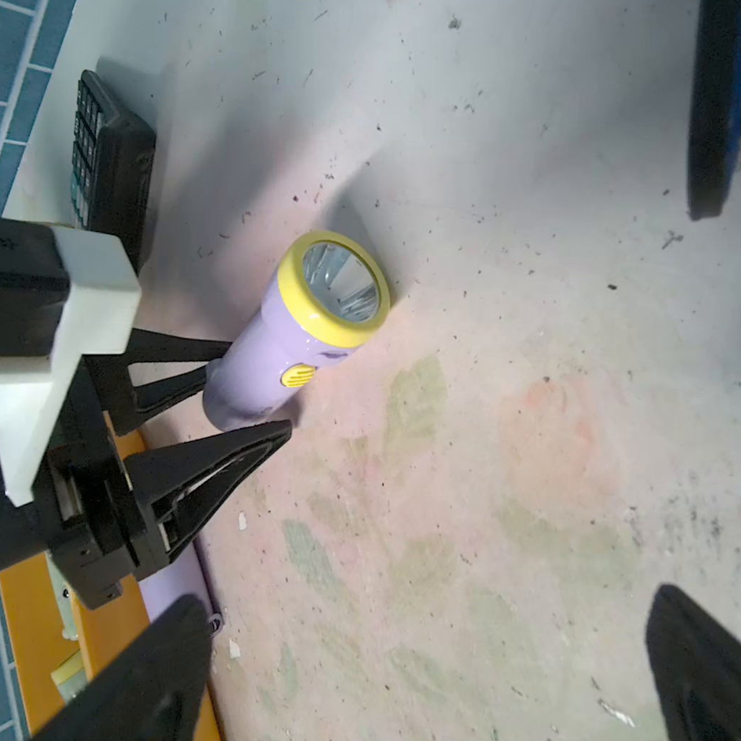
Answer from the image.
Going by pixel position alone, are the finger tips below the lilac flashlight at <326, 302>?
yes

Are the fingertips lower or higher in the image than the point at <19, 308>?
lower

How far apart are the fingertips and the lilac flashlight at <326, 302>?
12.2 cm

